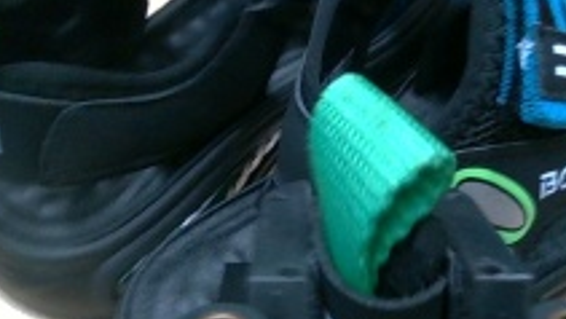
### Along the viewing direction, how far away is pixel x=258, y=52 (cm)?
16.1 centimeters.

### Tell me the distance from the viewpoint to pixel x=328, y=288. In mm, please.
75 millimeters.

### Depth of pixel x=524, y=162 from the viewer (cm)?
11.4 centimeters.

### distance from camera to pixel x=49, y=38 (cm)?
16.8 centimeters.

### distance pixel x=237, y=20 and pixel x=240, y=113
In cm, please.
2.6 centimeters.

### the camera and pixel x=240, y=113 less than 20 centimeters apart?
Yes.

